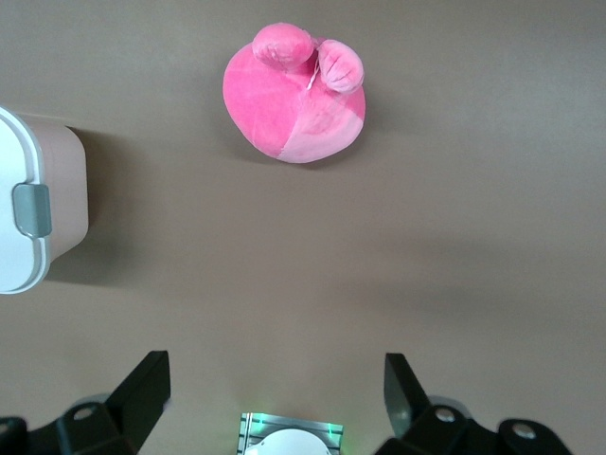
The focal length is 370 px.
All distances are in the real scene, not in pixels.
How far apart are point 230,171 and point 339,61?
273 millimetres

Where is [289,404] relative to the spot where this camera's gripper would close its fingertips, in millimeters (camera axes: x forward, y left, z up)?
(517, 19, -267)

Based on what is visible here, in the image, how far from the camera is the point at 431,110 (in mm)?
538

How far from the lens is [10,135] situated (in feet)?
1.339

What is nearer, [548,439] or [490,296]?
[548,439]

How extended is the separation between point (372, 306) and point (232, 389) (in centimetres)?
30.3

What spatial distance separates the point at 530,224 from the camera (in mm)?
580

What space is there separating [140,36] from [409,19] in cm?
38.2

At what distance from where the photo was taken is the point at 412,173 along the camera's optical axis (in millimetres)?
564

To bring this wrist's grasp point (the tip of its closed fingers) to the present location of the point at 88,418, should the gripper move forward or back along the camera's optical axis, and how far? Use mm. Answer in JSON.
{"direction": "back", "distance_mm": 60}

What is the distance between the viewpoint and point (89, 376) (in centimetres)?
67.5

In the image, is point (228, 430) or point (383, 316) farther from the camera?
point (228, 430)

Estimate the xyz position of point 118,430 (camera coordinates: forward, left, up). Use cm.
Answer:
(11.0, 5.6, -6.1)

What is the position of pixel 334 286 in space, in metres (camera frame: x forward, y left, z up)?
(0.616, -0.049, -0.097)

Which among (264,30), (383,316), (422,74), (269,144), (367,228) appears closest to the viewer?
(264,30)

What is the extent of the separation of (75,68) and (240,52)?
277mm

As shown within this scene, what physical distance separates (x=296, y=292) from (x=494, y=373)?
388mm

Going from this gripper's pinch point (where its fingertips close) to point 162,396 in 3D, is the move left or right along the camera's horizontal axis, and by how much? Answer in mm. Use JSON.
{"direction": "left", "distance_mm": 46}

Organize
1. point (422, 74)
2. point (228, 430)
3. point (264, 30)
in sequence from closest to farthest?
point (264, 30) → point (422, 74) → point (228, 430)

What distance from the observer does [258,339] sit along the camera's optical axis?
646mm

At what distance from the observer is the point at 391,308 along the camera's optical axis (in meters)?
0.624

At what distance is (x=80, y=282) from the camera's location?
625 millimetres

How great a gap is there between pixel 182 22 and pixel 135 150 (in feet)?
0.650

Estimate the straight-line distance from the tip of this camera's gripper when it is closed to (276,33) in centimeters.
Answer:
29.6

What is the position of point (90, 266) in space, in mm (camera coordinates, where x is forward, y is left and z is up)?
(616, 364, -64)

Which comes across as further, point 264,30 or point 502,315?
point 502,315

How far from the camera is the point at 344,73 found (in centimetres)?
35.5
